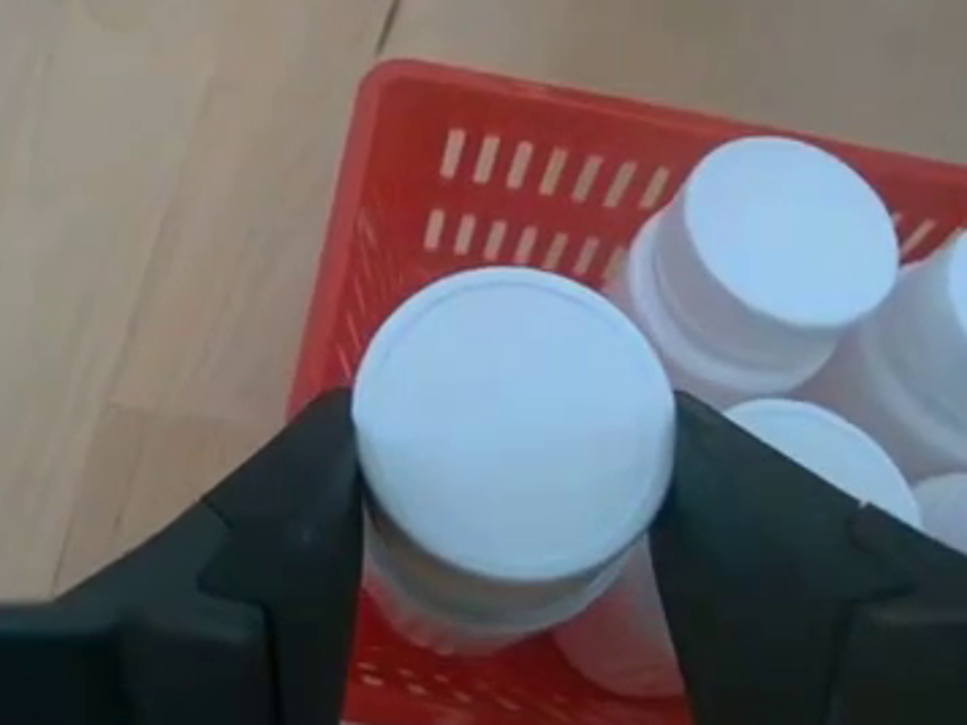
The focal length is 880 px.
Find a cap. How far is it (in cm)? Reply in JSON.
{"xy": [512, 395], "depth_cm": 10.4}
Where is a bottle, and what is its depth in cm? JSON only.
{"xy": [759, 264], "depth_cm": 14.3}
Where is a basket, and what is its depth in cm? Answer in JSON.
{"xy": [506, 169], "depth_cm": 18.0}
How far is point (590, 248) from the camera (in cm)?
19.6
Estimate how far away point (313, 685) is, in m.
0.077
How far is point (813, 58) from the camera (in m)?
0.259
